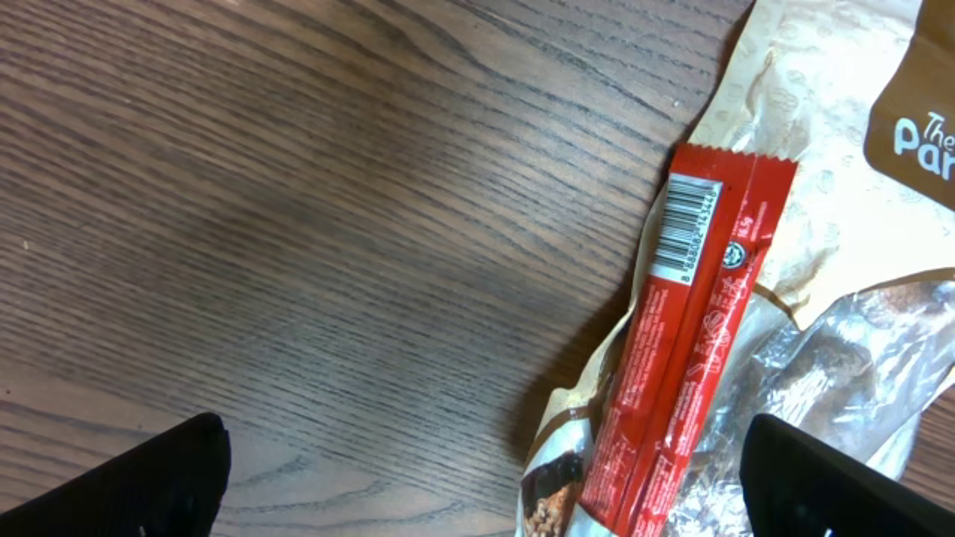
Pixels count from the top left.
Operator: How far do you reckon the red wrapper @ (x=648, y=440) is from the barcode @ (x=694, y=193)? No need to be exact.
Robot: ~3 inches
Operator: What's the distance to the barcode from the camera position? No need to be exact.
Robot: ~6 inches
